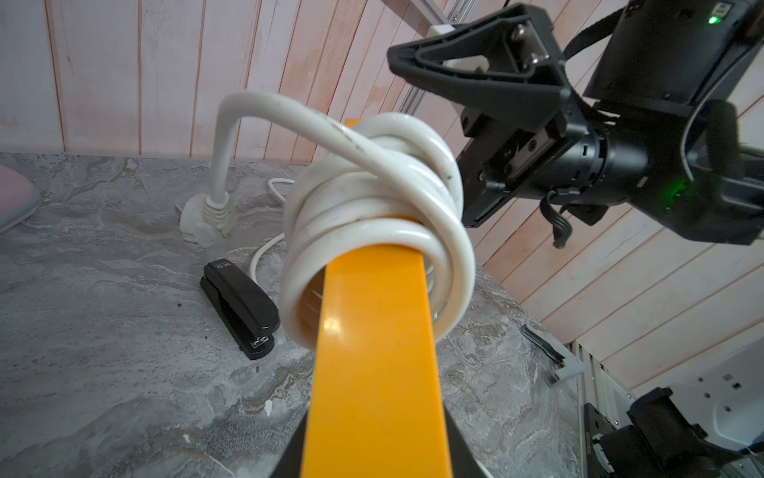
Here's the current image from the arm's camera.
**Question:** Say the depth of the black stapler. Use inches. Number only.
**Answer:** 10.2

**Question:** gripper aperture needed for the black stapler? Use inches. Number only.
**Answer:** 2.0

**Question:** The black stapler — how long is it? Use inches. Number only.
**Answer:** 4.1

